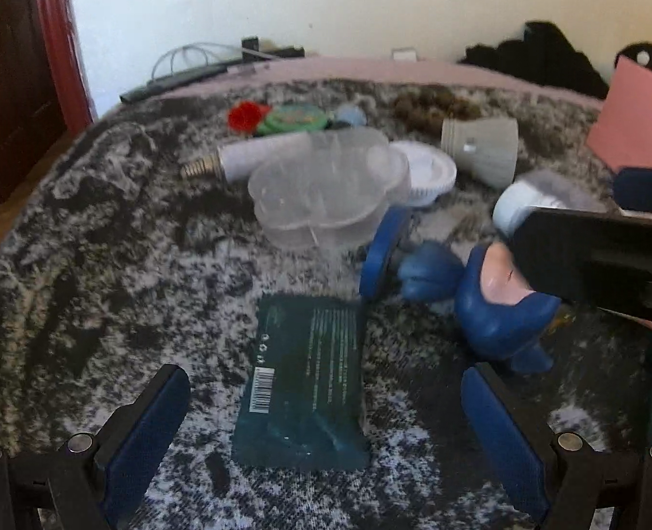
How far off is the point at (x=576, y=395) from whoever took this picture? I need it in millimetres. 130
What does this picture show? It shows a gripper's view of a cluttered table with a dark packet, a blue figurine, a clear plastic container and other small items on a patterned cloth.
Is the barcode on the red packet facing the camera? The packet is dark green; its barcode is visible.
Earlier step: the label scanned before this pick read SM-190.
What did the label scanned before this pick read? SM-190
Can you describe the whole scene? Small objects are spread over a table covered with a mottled black and white cloth, with a packet lying between the gripper's two fingers. Behind it are a blue figurine on its side, a clear plastic container, a white lid and some other small items. A pale wall and part of a brown door are in the background.
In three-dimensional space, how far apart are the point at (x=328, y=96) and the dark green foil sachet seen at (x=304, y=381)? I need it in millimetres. 330
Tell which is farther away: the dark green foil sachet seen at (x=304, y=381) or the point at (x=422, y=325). point at (x=422, y=325)
